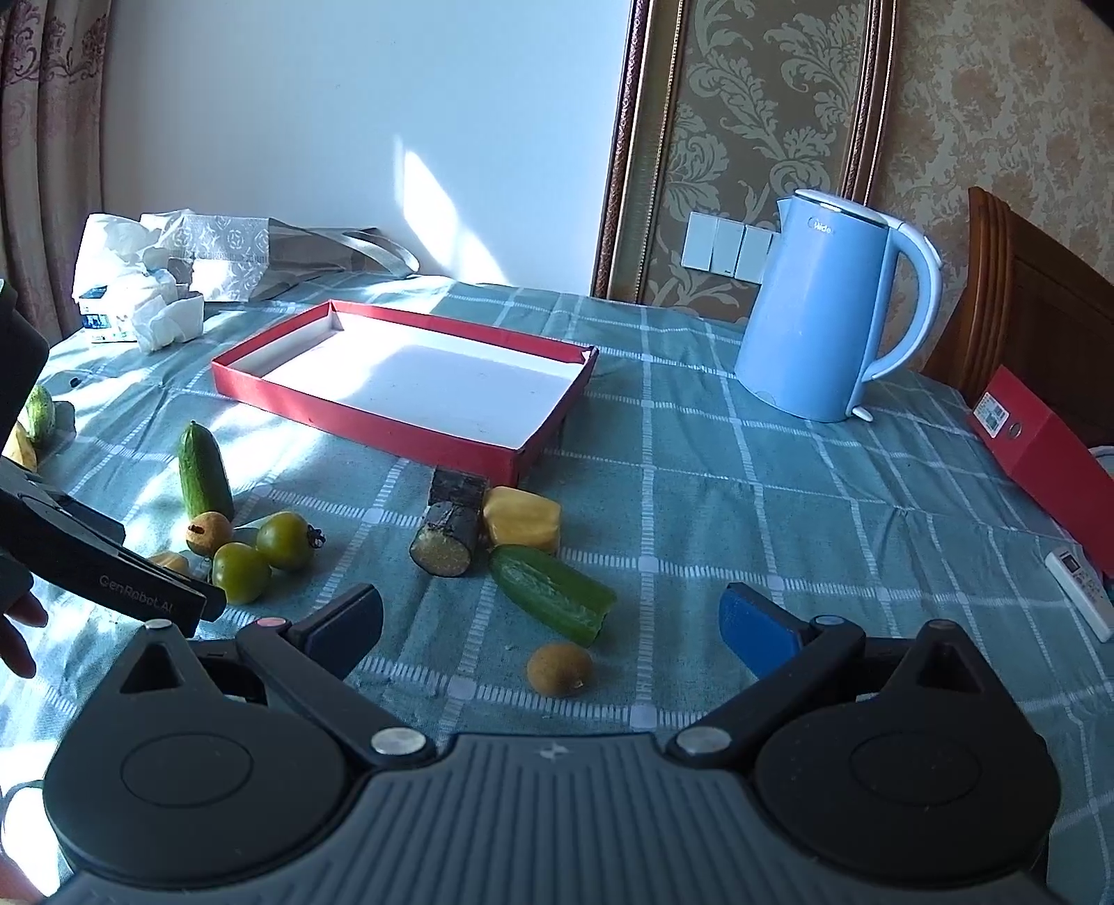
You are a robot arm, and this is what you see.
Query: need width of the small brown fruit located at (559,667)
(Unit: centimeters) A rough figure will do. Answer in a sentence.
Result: From the image, the width of the small brown fruit located at (559,667) is estimated at 3 centimeters.
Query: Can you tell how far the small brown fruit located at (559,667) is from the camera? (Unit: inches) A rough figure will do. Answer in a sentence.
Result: Seen from the camera, the small brown fruit located at (559,667) lies at a depth of 9 inches.
